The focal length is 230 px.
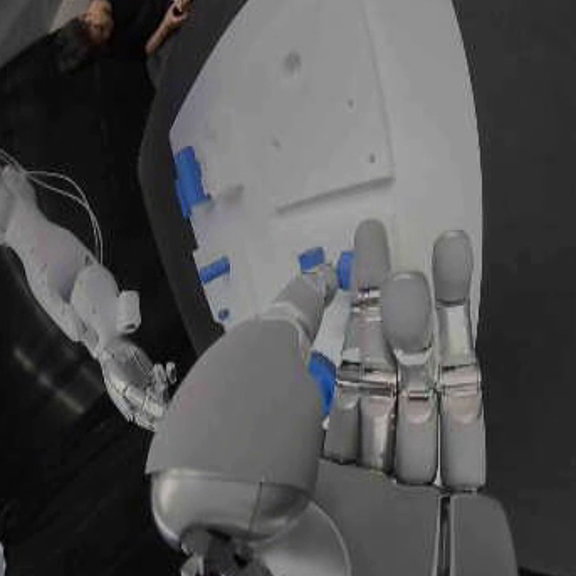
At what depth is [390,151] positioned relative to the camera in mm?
115

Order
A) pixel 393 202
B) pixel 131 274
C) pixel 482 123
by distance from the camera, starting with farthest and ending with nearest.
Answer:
pixel 131 274, pixel 393 202, pixel 482 123

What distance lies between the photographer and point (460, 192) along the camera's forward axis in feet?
0.315

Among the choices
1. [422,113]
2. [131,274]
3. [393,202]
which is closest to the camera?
[422,113]

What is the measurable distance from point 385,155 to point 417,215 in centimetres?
3.3

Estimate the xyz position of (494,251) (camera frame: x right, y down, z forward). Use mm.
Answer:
(109, -21, 91)

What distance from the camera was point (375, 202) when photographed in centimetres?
13.4

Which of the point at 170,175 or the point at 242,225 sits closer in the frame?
the point at 242,225

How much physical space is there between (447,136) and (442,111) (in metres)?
0.011

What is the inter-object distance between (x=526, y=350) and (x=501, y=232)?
0.060 m

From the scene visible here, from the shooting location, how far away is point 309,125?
14.4cm

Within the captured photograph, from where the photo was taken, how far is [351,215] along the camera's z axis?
0.482 ft

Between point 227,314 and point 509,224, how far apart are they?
338 mm

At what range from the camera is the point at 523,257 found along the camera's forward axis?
7.9cm

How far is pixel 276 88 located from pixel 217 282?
9.65 inches

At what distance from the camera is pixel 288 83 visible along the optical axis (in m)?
0.146

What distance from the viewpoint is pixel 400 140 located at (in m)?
0.111

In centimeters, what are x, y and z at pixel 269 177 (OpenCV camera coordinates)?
(-1.7, -7.6, 19.0)

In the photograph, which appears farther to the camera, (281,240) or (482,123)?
(281,240)

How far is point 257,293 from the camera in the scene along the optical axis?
0.271 metres

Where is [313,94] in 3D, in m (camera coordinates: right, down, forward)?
(0.013, -0.103, 0.135)

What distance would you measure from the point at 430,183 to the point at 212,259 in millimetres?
306
